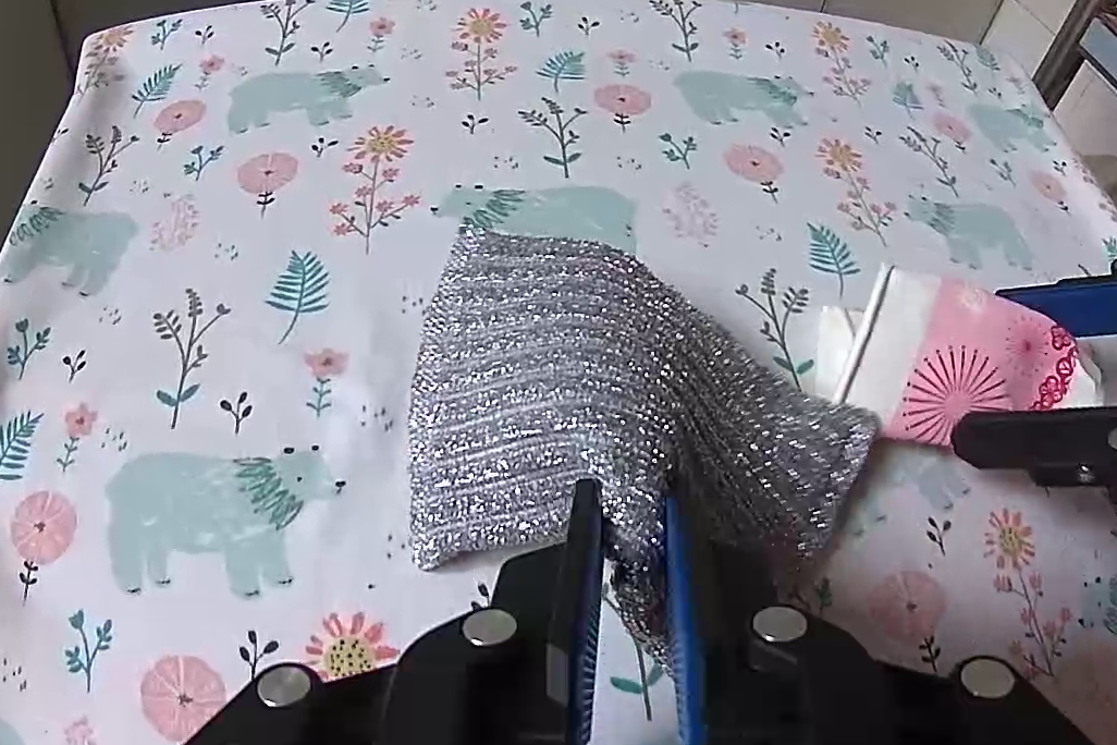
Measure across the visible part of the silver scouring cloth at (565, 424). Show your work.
True size ≈ 10.6 cm
Opposite edges: (416, 373), (836, 517)
Size in pixels = √((836 - 416)² + (517 - 373)²) = 444 px
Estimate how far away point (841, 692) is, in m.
0.064
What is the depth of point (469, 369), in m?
0.149
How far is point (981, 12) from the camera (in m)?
1.008
